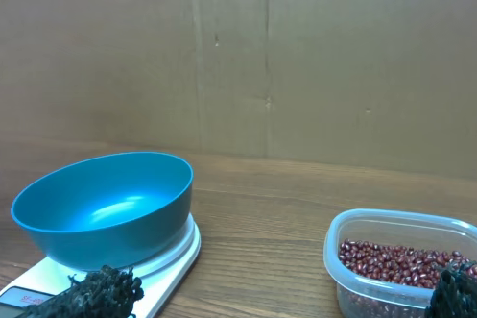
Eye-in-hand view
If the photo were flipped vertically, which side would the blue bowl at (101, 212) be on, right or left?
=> left
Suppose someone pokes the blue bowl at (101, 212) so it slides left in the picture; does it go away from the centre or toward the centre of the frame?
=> away from the centre
